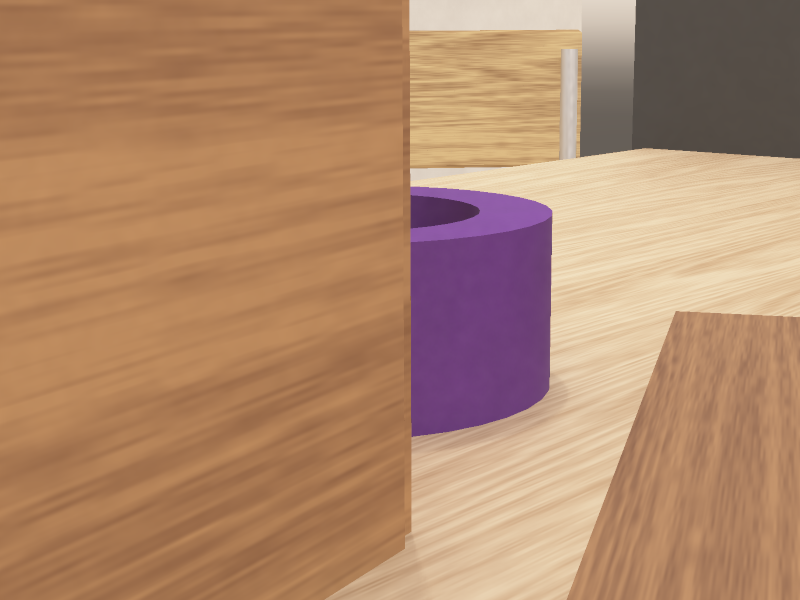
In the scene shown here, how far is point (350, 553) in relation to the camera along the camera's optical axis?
0.836 ft

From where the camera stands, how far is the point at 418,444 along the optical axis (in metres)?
0.34

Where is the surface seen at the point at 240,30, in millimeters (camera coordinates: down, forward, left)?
(-41, 212, 24)

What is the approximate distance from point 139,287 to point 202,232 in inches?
0.61

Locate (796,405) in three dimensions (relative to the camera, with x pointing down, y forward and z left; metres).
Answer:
(0.028, 0.368, -0.104)

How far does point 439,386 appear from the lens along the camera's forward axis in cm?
34.4

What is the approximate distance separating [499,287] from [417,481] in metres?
0.06

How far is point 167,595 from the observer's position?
8.29 inches

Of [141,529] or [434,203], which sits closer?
[141,529]

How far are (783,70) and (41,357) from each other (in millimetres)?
868

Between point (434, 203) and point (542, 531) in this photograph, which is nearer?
point (542, 531)

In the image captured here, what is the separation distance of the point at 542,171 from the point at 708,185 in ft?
0.39

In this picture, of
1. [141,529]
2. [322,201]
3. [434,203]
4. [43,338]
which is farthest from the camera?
[434,203]

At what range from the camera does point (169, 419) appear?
0.679 ft

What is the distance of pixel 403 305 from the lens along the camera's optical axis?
0.861 feet

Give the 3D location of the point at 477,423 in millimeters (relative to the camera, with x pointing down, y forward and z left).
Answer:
(31, 352, -19)

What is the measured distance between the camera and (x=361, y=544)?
25.8 cm

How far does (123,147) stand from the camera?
0.19 metres

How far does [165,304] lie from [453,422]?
0.507ft

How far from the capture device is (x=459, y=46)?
224.7 centimetres

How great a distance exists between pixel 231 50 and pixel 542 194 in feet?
1.95

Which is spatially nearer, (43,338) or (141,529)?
(43,338)

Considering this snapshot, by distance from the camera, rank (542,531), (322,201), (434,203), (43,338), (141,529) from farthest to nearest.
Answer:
(434,203) > (542,531) > (322,201) > (141,529) > (43,338)
